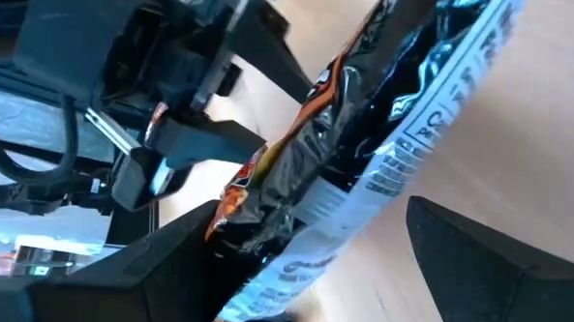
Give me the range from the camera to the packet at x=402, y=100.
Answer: roughly 0.070 metres
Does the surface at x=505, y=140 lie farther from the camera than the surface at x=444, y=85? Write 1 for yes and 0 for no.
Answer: 1
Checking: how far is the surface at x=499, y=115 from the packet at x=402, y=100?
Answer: roughly 0.073 metres
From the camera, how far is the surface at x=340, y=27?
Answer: roughly 0.206 metres
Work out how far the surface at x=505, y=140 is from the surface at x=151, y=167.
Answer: roughly 0.172 metres
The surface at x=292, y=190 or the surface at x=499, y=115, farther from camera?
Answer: the surface at x=499, y=115
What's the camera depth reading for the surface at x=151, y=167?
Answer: roughly 0.180 metres
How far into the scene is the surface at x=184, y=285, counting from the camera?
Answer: roughly 0.069 metres
